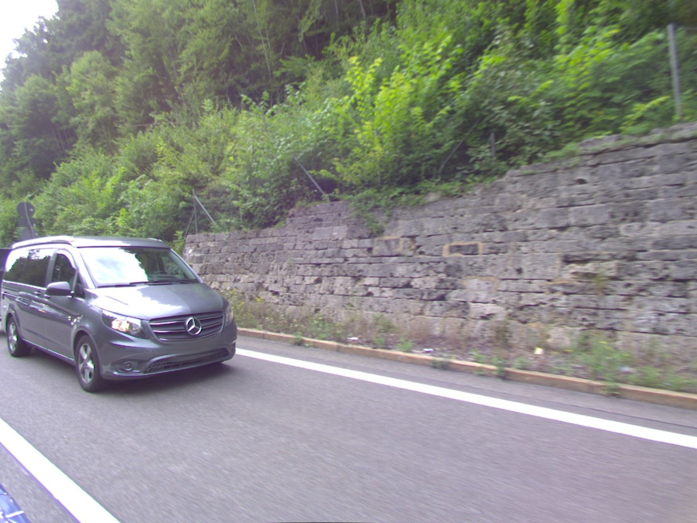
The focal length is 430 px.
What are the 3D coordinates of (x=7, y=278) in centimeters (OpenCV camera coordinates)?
(-595, 28, 726)

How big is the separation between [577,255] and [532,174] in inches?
58.3

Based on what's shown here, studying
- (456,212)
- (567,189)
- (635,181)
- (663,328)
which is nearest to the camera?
(663,328)

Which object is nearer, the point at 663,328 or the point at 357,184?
the point at 663,328

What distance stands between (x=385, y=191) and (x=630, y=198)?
14.0 feet

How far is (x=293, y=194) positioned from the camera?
10.9 meters

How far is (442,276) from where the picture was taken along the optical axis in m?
7.43

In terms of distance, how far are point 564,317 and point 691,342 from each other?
52.4 inches

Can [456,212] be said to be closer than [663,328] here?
No

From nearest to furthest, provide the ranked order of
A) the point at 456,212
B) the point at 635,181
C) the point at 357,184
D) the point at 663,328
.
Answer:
the point at 663,328
the point at 635,181
the point at 456,212
the point at 357,184

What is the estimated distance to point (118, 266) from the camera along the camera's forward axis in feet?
26.0

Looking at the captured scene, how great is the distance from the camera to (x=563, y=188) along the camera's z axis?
6.58m

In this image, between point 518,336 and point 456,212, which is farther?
point 456,212

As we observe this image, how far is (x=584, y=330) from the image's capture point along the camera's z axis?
5.89 metres

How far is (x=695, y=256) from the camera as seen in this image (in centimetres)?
548

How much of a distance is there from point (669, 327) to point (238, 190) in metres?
9.19

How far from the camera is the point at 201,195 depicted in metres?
15.1

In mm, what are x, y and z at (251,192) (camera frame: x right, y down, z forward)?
(-2662, -1831, 11751)

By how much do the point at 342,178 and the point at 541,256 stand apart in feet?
15.9

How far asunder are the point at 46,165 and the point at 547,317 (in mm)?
69564

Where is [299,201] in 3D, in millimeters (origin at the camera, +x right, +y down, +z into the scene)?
(-1182, -1389, 10241)

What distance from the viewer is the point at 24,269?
263 inches

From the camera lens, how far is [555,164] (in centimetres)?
675
